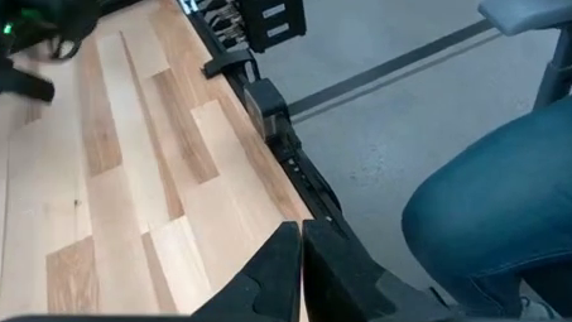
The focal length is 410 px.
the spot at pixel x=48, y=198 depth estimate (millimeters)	413
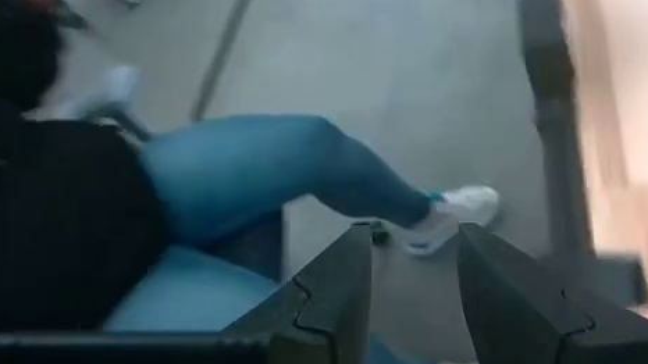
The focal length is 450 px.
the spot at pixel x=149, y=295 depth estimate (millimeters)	552
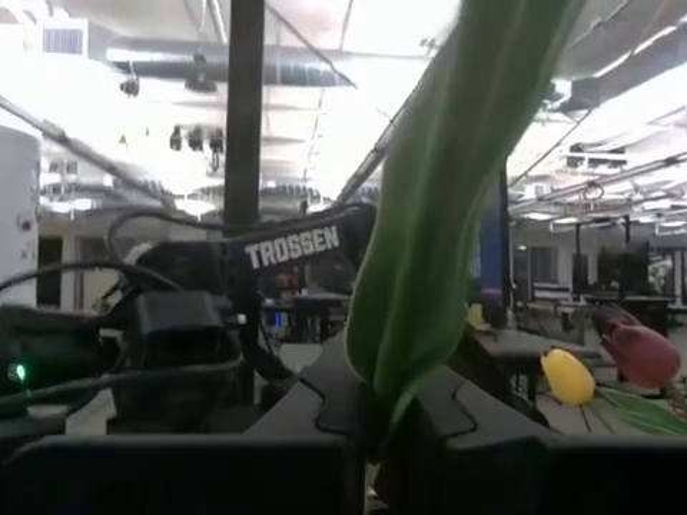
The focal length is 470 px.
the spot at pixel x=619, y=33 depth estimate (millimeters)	3607
